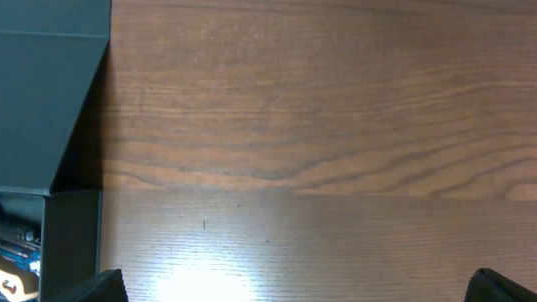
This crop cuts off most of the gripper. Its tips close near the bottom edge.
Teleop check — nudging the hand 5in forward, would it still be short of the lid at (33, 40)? yes
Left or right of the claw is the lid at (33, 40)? left
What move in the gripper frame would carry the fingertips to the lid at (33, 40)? left 10.7in, up 2.5in, forward 12.2in
